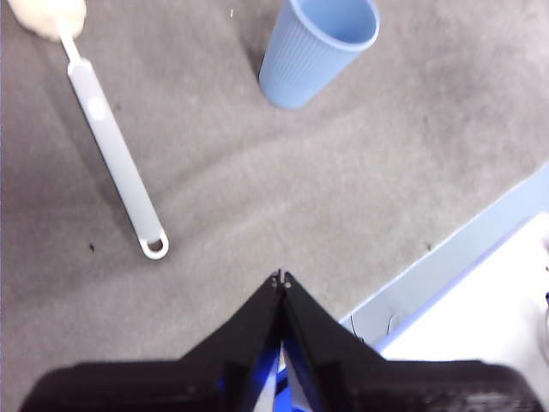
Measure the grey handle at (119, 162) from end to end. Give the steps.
Physical size ~ 17.1 cm
Edge pixels: (76, 60), (160, 257)
Size in pixels = sqrt((160 - 76)**2 + (257 - 60)**2) = 214 px
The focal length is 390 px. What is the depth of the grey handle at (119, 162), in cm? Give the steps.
Distance from the camera = focal length * physical size / size in pixels = 390 * 17.1 / 214 = 31.2 cm
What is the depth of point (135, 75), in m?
0.352
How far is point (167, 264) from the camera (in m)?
0.305
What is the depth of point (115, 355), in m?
0.271
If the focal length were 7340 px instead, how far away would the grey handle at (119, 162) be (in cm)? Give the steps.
Distance from the camera = focal length * physical size / size in pixels = 7340 * 17.1 / 214 = 586.5 cm
